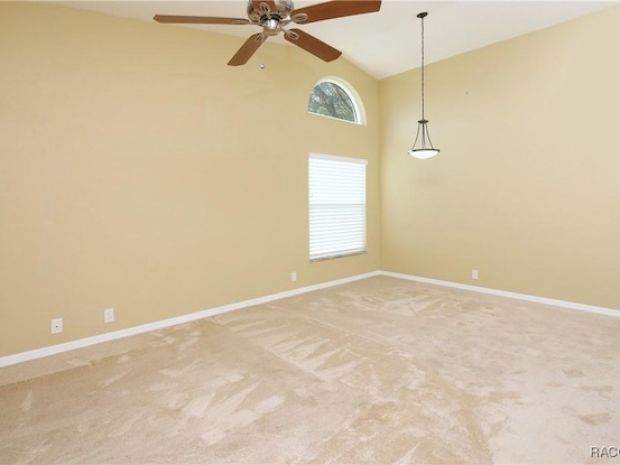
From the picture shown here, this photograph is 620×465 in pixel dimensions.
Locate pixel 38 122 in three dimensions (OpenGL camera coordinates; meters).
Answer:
(-2.27, 0.92, -2.94)

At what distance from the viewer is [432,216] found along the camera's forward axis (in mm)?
5393

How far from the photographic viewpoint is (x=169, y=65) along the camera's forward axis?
360cm

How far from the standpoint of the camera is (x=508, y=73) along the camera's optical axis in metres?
4.47

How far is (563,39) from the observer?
13.1 feet

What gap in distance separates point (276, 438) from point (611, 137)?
4430 mm

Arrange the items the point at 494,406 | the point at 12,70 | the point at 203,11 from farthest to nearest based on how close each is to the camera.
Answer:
the point at 203,11, the point at 12,70, the point at 494,406

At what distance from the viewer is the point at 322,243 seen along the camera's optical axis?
17.2ft

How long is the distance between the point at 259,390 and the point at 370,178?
14.0 ft

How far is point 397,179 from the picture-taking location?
583 centimetres

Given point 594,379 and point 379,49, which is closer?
point 594,379

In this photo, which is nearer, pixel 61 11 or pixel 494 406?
pixel 494 406

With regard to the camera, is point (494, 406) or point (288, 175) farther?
point (288, 175)

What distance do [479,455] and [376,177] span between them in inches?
187

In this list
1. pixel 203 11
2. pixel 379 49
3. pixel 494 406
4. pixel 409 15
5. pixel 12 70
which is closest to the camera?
pixel 494 406

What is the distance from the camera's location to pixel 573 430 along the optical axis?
6.35 feet

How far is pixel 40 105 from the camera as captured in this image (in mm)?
2941

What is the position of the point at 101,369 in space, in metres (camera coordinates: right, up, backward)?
(-1.64, -1.07, -2.75)

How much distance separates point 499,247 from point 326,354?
309cm

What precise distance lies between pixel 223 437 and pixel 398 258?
176 inches

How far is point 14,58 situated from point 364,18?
3.40 metres

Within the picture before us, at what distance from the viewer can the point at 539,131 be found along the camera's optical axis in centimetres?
424

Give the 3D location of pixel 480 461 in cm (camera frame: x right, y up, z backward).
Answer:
(84, -113, -172)
